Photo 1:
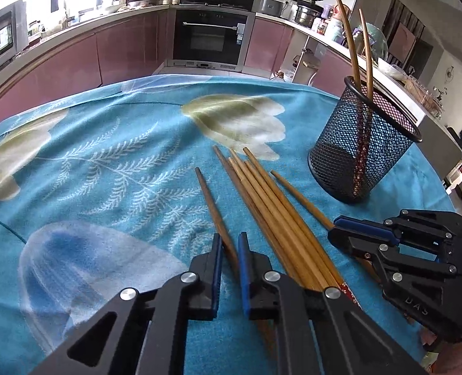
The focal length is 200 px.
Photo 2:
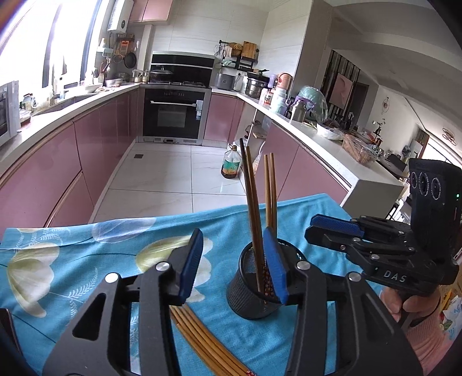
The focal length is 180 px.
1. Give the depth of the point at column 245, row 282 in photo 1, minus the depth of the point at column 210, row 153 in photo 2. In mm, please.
-2170 mm.
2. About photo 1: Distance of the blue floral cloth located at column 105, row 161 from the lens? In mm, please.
149 mm.
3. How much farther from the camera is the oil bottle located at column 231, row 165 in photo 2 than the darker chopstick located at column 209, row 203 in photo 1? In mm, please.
1632 mm.
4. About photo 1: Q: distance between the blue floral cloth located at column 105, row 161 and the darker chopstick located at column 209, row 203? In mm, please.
102 mm.
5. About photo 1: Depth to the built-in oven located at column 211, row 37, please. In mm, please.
1683 mm.
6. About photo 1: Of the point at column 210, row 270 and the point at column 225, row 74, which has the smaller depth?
The point at column 210, row 270.
